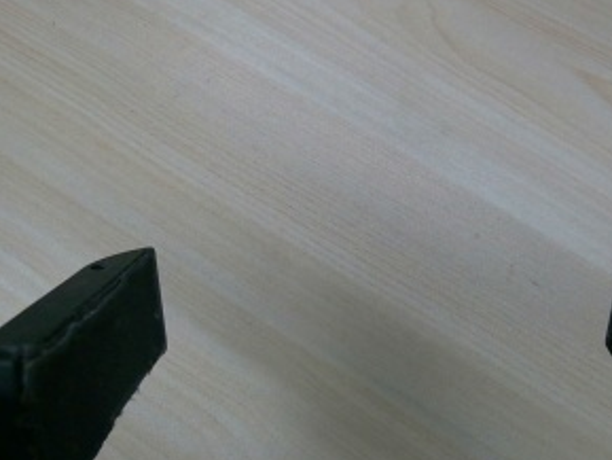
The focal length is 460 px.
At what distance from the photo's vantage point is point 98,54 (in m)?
0.195

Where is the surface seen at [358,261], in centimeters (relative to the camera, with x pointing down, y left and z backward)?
(1.2, -2.0, -16.6)

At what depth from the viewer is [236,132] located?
182 mm

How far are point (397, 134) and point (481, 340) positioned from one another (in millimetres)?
83

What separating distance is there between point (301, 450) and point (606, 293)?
121mm

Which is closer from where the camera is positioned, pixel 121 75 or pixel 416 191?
pixel 416 191

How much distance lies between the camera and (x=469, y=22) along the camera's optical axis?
0.187m

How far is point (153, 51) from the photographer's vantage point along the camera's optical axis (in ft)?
0.634

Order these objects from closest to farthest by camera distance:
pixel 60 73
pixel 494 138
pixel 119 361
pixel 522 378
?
1. pixel 119 361
2. pixel 522 378
3. pixel 494 138
4. pixel 60 73

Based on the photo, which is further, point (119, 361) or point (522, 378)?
point (522, 378)

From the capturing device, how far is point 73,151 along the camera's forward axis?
0.185 m

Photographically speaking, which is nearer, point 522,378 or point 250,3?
point 522,378

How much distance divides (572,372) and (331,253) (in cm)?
9.4

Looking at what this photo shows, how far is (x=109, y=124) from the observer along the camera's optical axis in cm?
18.7

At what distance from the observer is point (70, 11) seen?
201 millimetres

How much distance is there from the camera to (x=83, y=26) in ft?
0.652

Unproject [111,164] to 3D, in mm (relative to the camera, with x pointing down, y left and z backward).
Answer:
(-25, 74, -182)

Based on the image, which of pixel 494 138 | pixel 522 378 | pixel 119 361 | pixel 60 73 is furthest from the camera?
pixel 60 73

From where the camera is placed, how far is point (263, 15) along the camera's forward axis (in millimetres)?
194

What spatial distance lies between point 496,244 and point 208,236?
0.106 meters

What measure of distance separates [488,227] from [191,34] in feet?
0.466

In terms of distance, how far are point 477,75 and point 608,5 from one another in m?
0.068

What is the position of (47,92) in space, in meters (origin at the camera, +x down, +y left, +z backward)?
(-0.055, 0.102, -0.192)
